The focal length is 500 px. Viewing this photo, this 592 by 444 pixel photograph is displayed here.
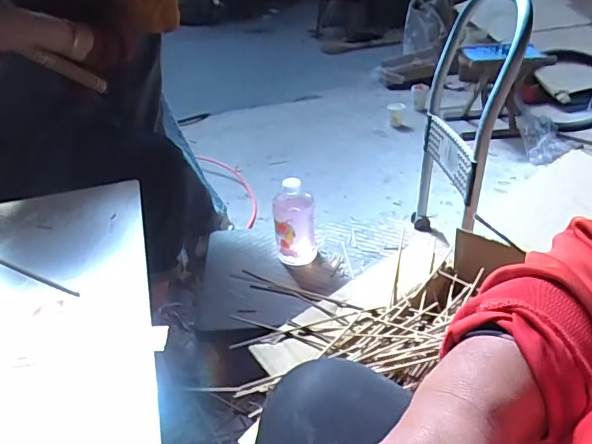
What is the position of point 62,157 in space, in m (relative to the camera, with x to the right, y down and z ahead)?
(-0.439, -0.121, 0.939)

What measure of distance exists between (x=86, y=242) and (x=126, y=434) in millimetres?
327

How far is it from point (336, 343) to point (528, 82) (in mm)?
1744

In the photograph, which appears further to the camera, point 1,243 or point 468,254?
point 468,254

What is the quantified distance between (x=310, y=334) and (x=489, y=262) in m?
0.33

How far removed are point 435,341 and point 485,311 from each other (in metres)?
0.48

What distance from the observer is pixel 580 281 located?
0.928ft

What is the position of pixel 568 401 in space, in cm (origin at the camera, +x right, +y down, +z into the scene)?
(13.5, 8.9, 24.7)

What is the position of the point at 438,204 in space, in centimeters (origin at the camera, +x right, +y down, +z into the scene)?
(44.0, -5.3, 154.8)

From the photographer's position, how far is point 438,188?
1.55m

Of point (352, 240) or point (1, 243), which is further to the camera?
point (352, 240)

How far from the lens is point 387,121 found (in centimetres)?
208.5

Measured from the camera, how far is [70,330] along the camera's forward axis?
544mm

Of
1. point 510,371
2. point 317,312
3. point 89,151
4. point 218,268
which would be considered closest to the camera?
point 510,371

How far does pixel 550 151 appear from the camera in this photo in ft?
5.61

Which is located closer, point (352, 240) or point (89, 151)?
point (89, 151)

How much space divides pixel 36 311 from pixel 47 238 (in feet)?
0.53

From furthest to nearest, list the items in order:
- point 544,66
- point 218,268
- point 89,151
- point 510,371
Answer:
point 544,66 > point 218,268 > point 89,151 > point 510,371

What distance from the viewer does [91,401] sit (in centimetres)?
45.9

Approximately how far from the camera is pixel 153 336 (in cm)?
52.7

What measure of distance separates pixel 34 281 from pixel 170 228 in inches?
16.99

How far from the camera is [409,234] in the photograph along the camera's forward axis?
4.016ft

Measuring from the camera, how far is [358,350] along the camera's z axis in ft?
2.46
